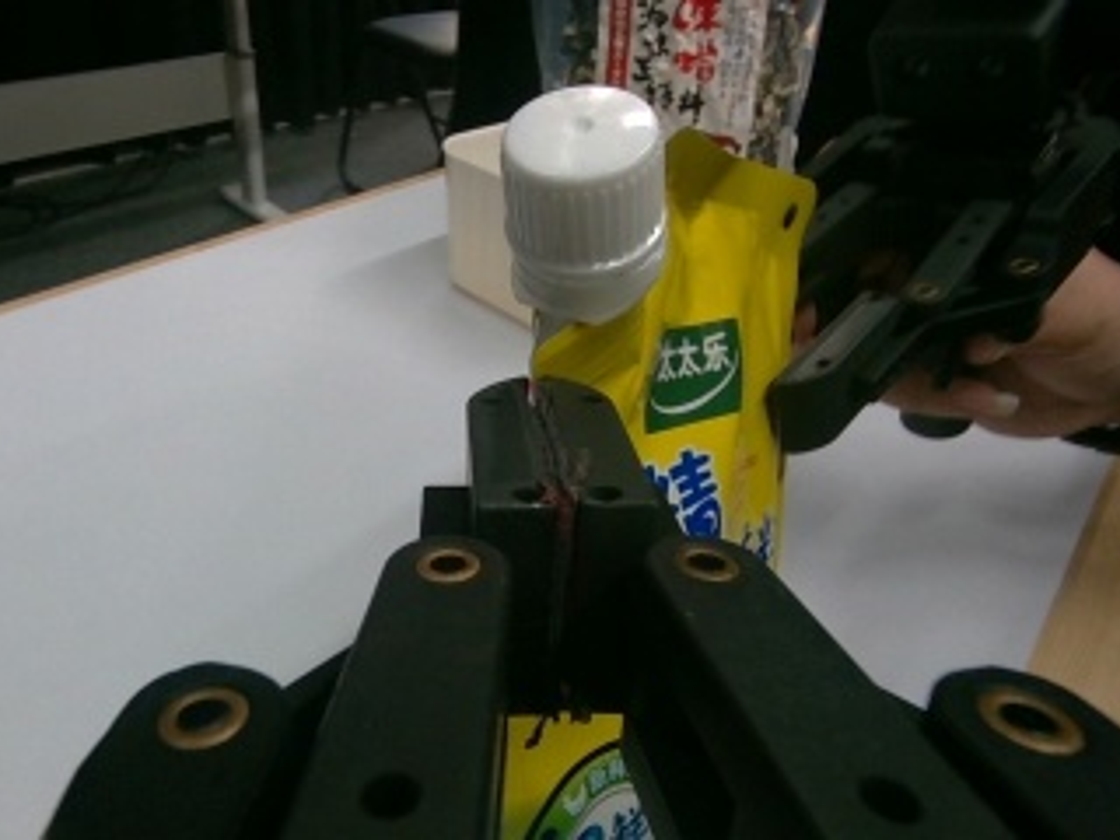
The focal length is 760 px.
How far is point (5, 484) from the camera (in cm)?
33.0
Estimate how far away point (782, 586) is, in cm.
7.0
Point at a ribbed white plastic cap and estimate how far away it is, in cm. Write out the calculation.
Location: (582, 197)
Edge pixels: (579, 85), (590, 323)
Apparent size = √((590 − 579)² + (323 − 85)²) = 238 px
Physical size ≈ 3.2 cm
Distance from the camera = focal length × physical size / apparent size = 760 × 3.2 / 238 = 10.2 cm
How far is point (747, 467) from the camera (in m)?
0.169
